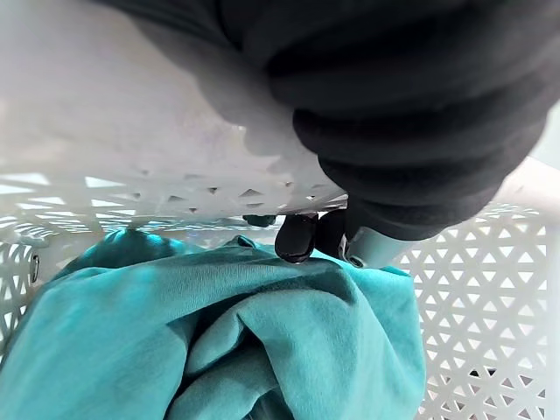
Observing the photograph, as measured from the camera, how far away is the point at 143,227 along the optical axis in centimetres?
15.6

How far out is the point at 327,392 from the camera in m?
0.093

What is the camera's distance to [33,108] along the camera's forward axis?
57 millimetres

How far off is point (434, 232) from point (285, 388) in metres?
0.071

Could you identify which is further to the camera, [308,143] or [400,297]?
[400,297]

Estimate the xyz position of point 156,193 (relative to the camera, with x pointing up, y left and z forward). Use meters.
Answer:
(0.010, 0.052, 0.106)

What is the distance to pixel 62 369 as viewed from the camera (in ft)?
0.331

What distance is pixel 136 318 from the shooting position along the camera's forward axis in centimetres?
9.9

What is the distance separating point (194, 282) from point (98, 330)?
0.039 meters

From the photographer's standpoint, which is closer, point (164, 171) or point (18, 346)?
point (164, 171)

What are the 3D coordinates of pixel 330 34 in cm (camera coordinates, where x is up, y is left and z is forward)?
(2.8, -0.7, 4.0)

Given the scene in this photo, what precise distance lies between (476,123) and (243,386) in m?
0.101

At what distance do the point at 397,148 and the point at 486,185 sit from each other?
0.027 m

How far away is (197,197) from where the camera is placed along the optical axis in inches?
4.07

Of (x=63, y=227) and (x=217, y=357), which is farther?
(x=63, y=227)

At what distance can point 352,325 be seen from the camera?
10.3 cm

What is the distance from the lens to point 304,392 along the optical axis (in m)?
0.090

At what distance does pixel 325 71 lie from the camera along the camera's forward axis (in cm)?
4.6

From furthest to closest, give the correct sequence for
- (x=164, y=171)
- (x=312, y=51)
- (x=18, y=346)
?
(x=18, y=346) → (x=164, y=171) → (x=312, y=51)

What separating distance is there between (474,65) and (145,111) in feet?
0.208

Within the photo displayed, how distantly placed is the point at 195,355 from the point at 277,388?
3.2 centimetres

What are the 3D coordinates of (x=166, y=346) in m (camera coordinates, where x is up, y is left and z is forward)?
(-0.046, 0.044, 0.096)

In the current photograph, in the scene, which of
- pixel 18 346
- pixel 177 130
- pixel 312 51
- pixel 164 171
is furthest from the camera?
pixel 18 346
